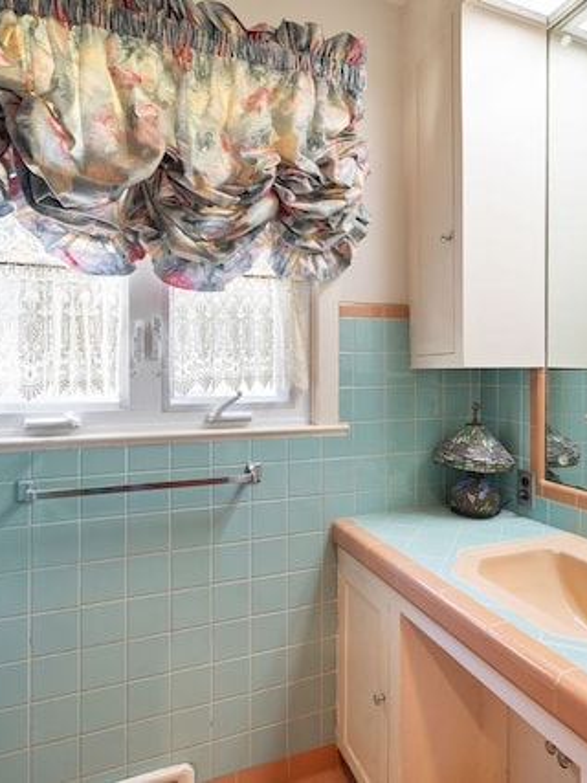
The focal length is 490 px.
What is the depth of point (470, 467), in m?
1.629
